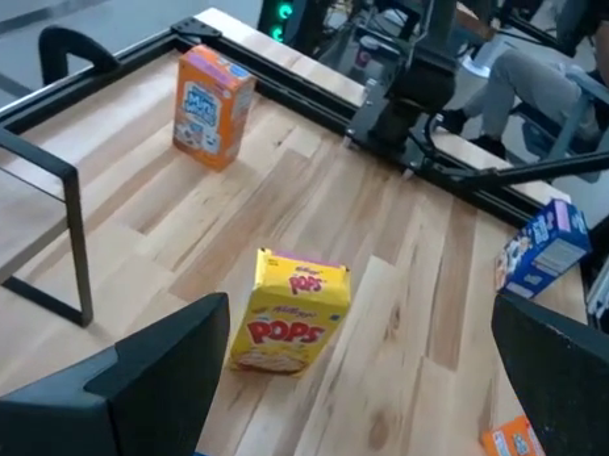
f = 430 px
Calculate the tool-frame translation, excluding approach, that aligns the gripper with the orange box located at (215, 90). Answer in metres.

left by 0.131, then up by 0.051

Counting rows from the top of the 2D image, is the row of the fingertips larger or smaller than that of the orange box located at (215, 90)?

larger

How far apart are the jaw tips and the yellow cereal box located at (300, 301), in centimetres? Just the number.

20.1

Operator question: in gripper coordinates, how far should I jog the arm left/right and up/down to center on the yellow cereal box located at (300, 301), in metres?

left by 0.030, then down by 0.091

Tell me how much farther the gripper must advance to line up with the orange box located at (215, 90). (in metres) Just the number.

0.383

